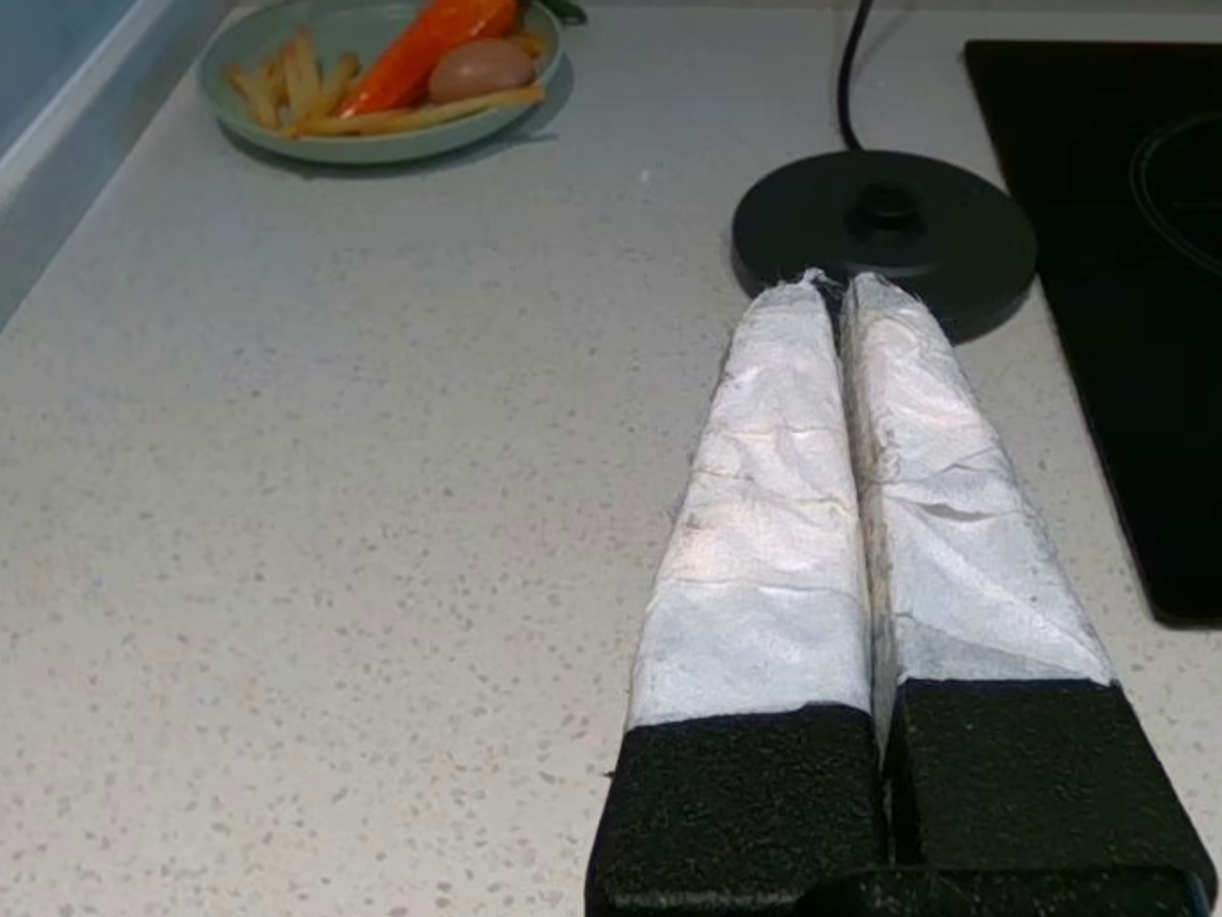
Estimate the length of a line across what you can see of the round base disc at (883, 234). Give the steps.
Real span ≈ 14.1 cm
Edge pixels: (741, 201), (1033, 270)
Apparent span = √((1033 - 741)² + (270 - 201)²) = 300 px
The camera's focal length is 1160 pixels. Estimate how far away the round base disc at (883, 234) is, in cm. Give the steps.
Distance from the camera = focal length · real span / apparent span = 1160 · 14.1 / 300 = 54.5 cm
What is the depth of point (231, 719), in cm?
36.3
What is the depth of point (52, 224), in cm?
53.9
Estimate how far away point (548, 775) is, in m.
0.35
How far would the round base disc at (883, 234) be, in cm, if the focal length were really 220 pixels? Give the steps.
Distance from the camera = focal length · real span / apparent span = 220 · 14.1 / 300 = 10.3 cm
